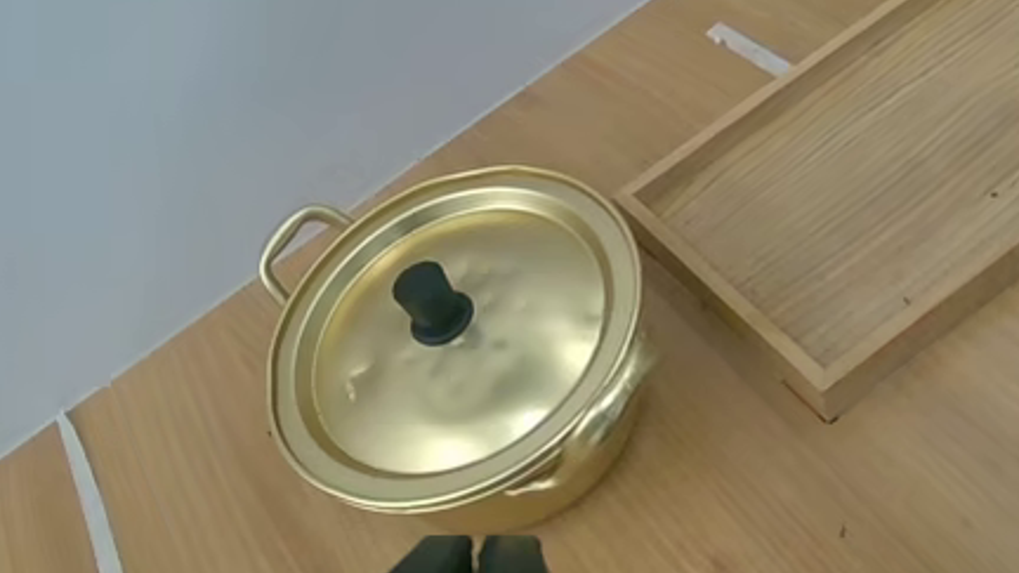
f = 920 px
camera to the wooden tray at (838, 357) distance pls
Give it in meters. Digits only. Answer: 0.388
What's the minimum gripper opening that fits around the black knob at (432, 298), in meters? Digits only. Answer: 0.033
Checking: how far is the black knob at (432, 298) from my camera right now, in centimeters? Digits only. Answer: 35.7
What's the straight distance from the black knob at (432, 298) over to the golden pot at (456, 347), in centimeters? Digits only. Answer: 2.3
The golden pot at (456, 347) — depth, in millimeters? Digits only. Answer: 368
